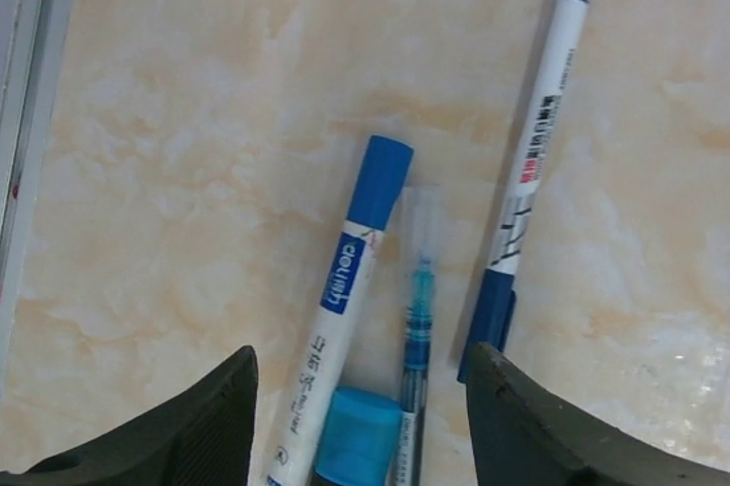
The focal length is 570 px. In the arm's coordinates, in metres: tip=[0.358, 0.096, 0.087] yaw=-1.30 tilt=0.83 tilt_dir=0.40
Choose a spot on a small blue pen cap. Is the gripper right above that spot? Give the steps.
Small blue pen cap: pixel (362, 421)
Spot straight below the gripper: (391, 326)
Error right in the image: about -0.009 m
Error up in the image: about -0.034 m
Image right, in the arm's axes = (cos(yaw), sin(yaw)) = (cos(-1.30), sin(-1.30)) = (0.267, -0.964)
Image up, in the arm's axes = (-sin(yaw), cos(yaw)) = (0.964, 0.267)
Move = error right * image right + error up * image up = -0.009 * (0.267, -0.964) + (-0.034) * (0.964, 0.267) = (-0.035, 0.000) m
New position = tip + move = (0.358, 0.096) + (-0.035, 0.000) = (0.323, 0.096) m
Length of the move = sqrt((-0.035)^2 + 0.000^2) = 0.035 m
Lined up (within 0.02 m)? 0.035 >= 0.02, so no
